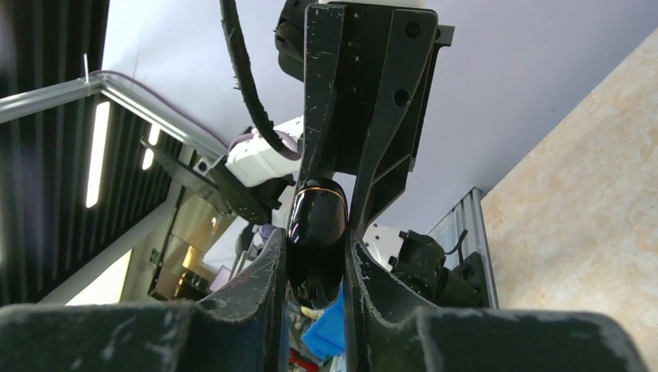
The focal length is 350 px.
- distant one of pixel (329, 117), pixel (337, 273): Pixel (329, 117).
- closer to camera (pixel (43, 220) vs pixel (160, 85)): Pixel (160, 85).
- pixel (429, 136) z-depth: 735 mm.
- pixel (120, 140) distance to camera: 3354 mm.
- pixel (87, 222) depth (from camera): 3504 mm.
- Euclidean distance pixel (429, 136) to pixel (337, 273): 658 mm.
